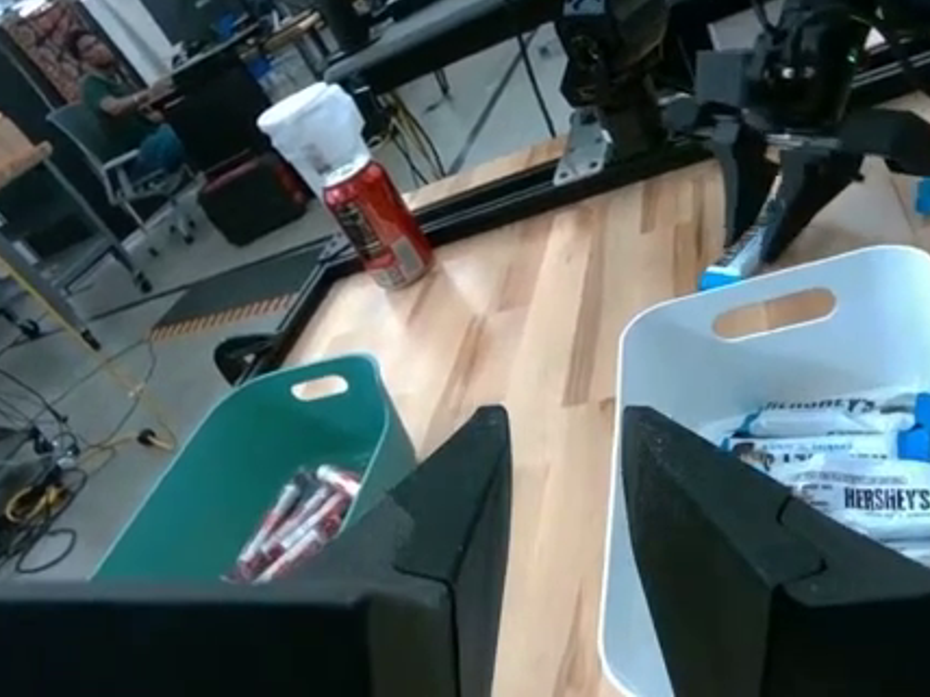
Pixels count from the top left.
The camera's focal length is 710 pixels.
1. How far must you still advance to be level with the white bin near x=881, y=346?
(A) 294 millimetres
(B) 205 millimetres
B
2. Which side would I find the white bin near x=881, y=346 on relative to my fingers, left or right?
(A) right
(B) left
A
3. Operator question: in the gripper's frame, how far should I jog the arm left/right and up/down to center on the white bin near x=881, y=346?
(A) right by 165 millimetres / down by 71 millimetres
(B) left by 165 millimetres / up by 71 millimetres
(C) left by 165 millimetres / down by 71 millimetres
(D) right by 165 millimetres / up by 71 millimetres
A
